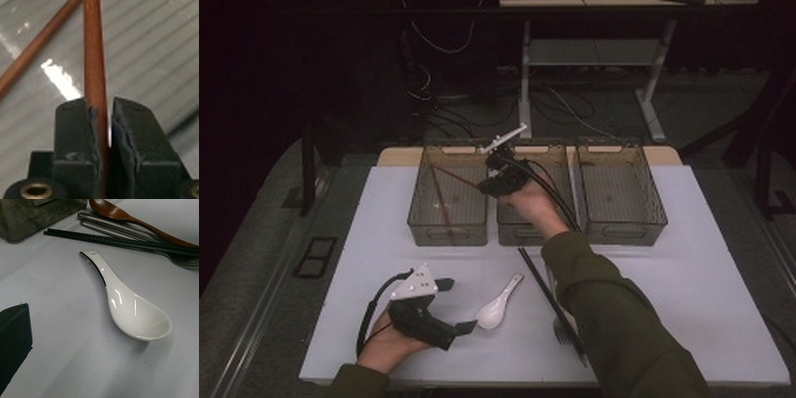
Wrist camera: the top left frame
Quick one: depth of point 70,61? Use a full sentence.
Point 70,61 has a depth from the camera of 23.8 centimetres.

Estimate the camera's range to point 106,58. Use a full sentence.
From the viewpoint of this photo, point 106,58 is 24.0 centimetres away.

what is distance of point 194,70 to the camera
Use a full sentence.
Along the camera's viewing axis, point 194,70 is 23.8 centimetres out.

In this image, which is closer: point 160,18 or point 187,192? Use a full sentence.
Checking point 160,18 against point 187,192, the one with less depth is point 187,192.

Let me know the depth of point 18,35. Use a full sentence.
The estimated depth of point 18,35 from the camera is 24.6 centimetres.

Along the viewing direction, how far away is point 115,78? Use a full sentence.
From the viewpoint of this photo, point 115,78 is 23.4 centimetres away.

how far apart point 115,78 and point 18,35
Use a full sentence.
From point 115,78 to point 18,35 it is 6.8 centimetres.

